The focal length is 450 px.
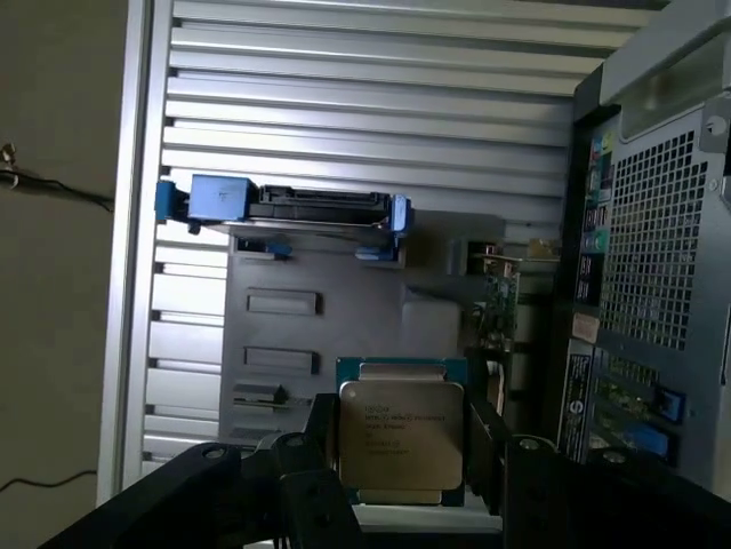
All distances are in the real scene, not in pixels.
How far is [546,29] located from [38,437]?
1507mm

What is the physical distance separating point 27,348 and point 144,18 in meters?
1.214

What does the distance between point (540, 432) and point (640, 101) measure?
242mm

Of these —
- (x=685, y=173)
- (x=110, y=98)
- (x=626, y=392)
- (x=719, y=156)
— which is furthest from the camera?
(x=110, y=98)

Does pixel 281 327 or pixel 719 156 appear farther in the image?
pixel 281 327

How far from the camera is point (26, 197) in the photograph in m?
1.210

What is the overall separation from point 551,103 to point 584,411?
0.238 metres

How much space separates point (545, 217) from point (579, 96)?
0.091 meters

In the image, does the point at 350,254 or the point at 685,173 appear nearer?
the point at 685,173

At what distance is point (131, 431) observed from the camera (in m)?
0.366

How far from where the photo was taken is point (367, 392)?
13.7cm

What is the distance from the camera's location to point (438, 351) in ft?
0.707

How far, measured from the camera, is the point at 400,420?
0.136 metres

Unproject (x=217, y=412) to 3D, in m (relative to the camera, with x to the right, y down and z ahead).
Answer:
(-0.120, 0.108, 0.364)

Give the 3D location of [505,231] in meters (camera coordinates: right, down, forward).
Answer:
(0.111, -0.038, 0.356)

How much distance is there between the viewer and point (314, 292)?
35.2 cm

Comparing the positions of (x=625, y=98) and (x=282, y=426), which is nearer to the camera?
(x=625, y=98)

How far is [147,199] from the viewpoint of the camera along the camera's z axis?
362mm

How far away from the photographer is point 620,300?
0.890 ft

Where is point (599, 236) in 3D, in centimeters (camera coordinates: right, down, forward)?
(16.0, -3.0, 30.6)

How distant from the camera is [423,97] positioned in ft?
1.159

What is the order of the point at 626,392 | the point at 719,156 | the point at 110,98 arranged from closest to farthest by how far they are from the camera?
the point at 719,156 → the point at 626,392 → the point at 110,98

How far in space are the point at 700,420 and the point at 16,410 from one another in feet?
5.083
